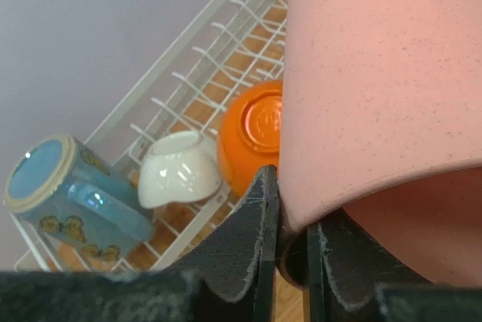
Query: In Hebrew reading order, which of the blue mug or the pink tumbler would be read last?
Result: the blue mug
Query: To push the pink tumbler aside, should the gripper travel along the left or right part of the frame?
Result: right
Query: Would taping a card over the right half of the image leave the blue mug mostly uncovered?
Result: yes
Query: Does reaching the blue mug with the camera take a longer move than reaching the pink tumbler?
Result: yes
